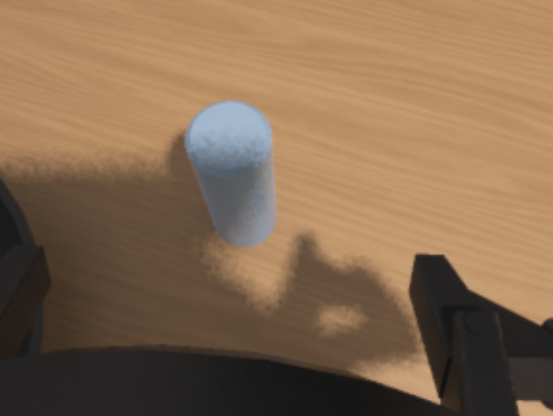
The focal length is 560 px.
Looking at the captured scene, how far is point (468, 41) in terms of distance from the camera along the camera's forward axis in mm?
212

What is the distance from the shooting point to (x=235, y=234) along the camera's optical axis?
0.17 metres

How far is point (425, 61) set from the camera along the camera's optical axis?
20.9 centimetres

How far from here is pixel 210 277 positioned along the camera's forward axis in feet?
0.60

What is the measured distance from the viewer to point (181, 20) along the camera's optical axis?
21.8 centimetres

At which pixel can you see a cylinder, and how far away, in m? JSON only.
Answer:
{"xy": [235, 170], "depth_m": 0.130}

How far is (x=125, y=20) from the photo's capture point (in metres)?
0.22

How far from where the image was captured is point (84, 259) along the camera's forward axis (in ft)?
0.61

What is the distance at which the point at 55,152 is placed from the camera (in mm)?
198

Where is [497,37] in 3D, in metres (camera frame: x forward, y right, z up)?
(0.212, 0.086, 0.067)
